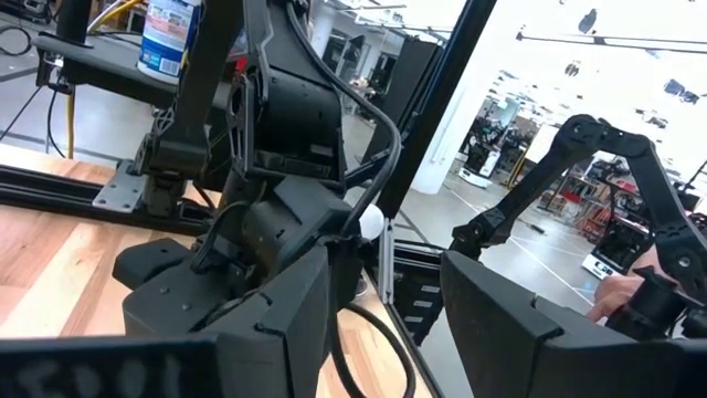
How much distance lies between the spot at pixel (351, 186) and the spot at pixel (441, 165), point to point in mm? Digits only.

3866

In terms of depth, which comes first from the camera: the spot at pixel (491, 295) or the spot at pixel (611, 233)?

spot at pixel (491, 295)

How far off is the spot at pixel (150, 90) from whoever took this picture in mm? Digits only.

740

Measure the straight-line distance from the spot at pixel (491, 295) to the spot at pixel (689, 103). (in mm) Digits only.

5386

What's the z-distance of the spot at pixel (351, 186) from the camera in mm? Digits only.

612

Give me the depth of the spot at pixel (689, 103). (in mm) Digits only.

3894

